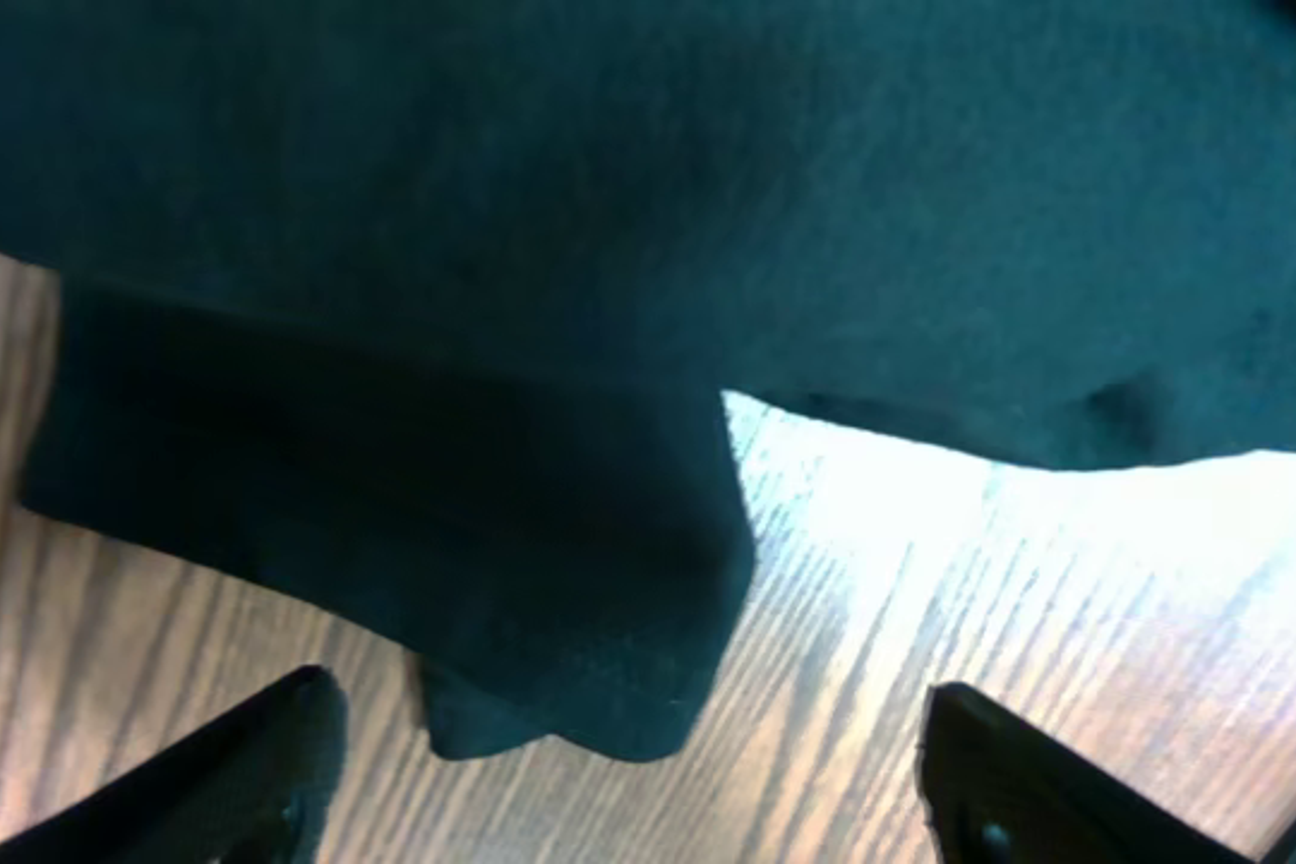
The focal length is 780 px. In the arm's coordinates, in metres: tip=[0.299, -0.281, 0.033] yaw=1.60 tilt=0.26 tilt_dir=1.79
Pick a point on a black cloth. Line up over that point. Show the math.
Black cloth: pixel (351, 171)
Spot straight below the gripper: (586, 580)
Gap right in the picture ≈ -0.027 m
Gap up in the picture ≈ 0.061 m
Picture right, in the arm's axes = (cos(yaw), sin(yaw)) = (cos(1.60), sin(1.60)) = (-0.029, 1.000)
Picture up, in the arm's axes = (-sin(yaw), cos(yaw)) = (-1.000, -0.029)
Move = gap right × picture right + gap up × picture up = -0.027 × (-0.029, 1.000) + 0.061 × (-1.000, -0.029) = (-0.060, -0.029) m
Target = tip + move = (0.299, -0.281) + (-0.060, -0.029) = (0.239, -0.310) m
Distance to move = √((-0.060)² + (-0.029)²) = 0.067 m
Already lined up (within 0.02 m)? 0.067 ≥ 0.02, so no
